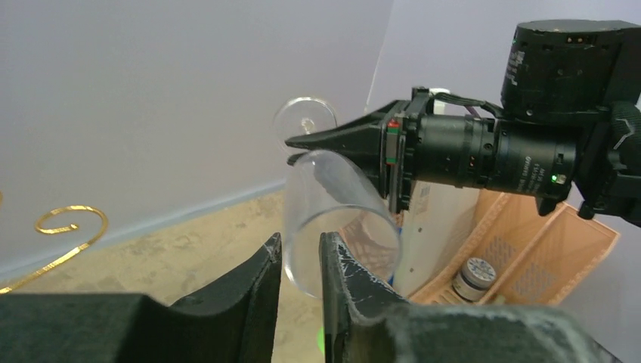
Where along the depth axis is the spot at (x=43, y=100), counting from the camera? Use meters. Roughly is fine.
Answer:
about 0.47 m
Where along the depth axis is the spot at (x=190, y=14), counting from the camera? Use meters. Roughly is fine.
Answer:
about 0.53 m
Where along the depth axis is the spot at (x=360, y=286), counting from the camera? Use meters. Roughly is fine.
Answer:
about 0.09 m
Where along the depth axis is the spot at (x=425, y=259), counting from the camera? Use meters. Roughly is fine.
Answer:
about 0.60 m
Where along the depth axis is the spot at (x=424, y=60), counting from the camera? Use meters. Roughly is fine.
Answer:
about 0.79 m
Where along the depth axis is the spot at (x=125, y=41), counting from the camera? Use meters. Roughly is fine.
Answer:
about 0.49 m
